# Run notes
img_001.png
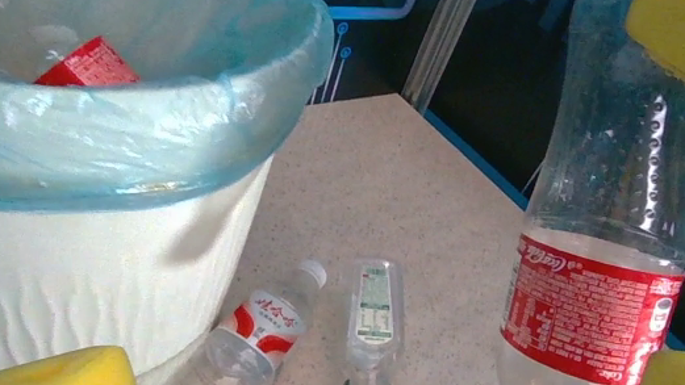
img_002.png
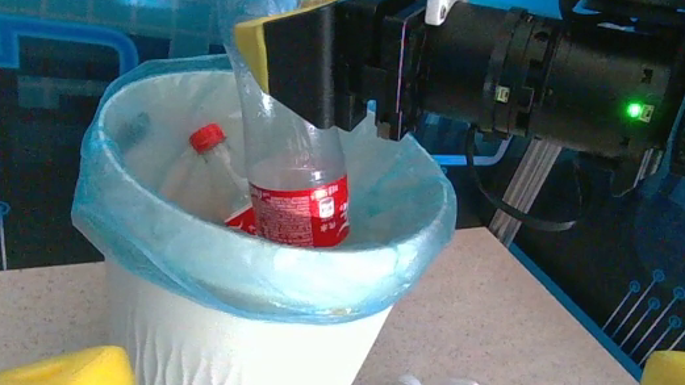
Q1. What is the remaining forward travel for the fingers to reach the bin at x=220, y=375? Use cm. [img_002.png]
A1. approx. 18 cm

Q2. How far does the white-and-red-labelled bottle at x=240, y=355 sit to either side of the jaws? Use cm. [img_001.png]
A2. 11 cm to the left

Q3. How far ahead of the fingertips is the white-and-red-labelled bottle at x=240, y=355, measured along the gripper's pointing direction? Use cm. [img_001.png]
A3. approx. 22 cm

